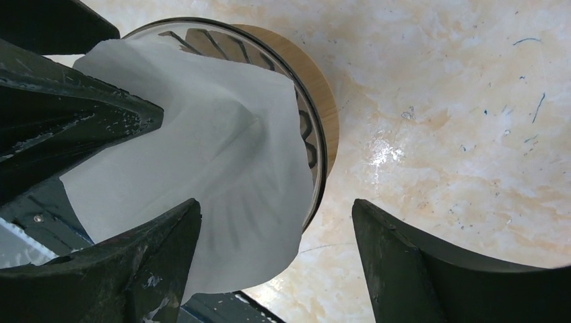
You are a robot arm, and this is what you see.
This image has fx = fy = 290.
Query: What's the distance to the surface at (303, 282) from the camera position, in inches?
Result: 12.8 in.
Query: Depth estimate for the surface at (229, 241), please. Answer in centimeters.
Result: 13.4 cm.
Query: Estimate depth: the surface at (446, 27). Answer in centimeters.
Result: 23.1 cm.
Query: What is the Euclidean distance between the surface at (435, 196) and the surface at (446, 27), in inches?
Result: 5.8 in.
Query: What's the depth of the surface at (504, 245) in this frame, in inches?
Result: 10.8 in.
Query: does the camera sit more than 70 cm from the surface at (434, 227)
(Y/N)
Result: N.
